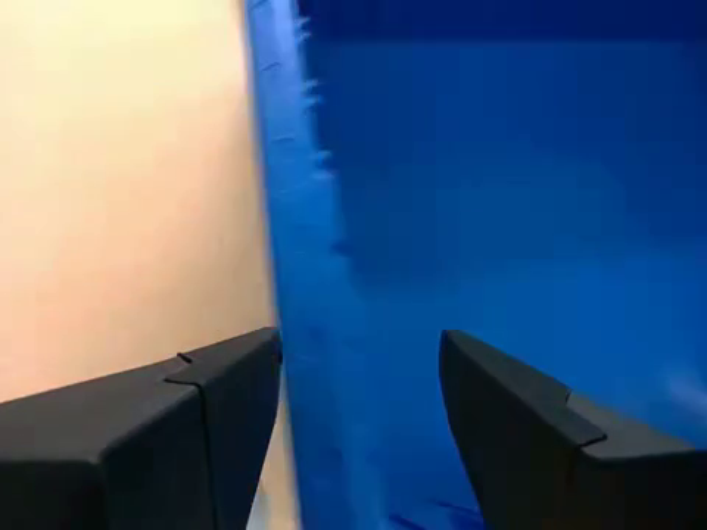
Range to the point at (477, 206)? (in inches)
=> about 9.2 inches
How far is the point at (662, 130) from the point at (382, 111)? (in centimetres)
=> about 15.3 centimetres
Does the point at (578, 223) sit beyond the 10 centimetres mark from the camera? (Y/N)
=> Y
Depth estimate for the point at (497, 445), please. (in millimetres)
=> about 79 millimetres
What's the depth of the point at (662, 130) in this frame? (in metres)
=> about 0.263 metres
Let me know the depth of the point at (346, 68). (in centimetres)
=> about 23.6 centimetres
